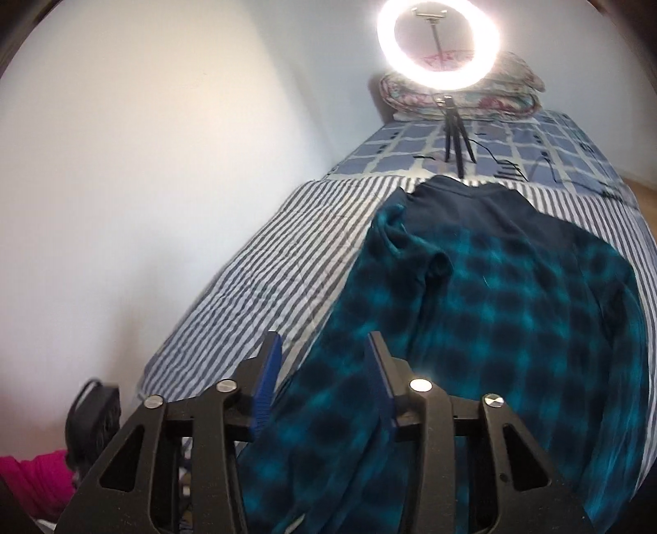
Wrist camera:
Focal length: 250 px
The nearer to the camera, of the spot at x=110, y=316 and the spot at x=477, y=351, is the spot at x=477, y=351.
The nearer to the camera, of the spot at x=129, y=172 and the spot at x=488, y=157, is the spot at x=129, y=172.
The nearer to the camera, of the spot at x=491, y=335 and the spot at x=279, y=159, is the spot at x=491, y=335.
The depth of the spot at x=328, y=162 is 83.6 cm.
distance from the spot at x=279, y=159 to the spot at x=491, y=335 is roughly 67.0 cm
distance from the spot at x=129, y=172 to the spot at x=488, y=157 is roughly 88.6 cm
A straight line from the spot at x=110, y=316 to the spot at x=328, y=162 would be 80.5 cm long.
